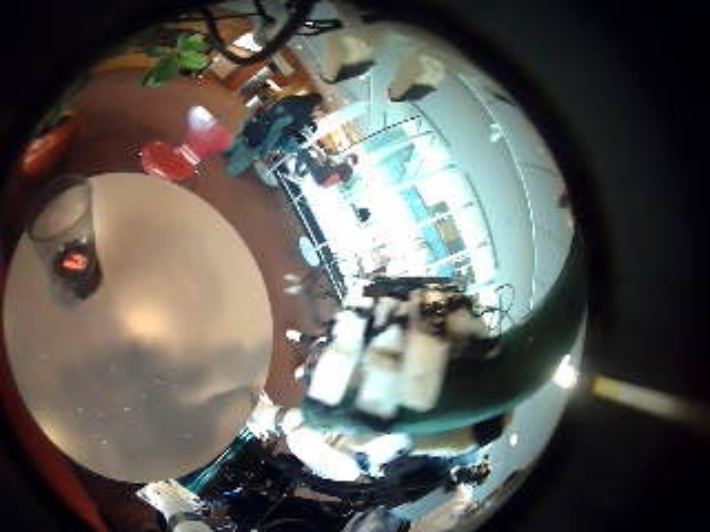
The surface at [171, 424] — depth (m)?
~0.27 m
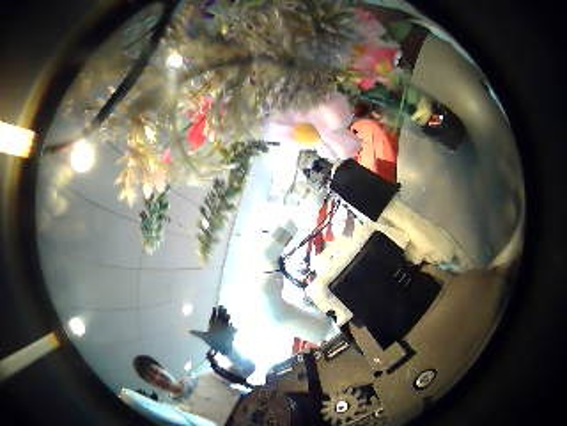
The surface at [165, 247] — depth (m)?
~1.49 m
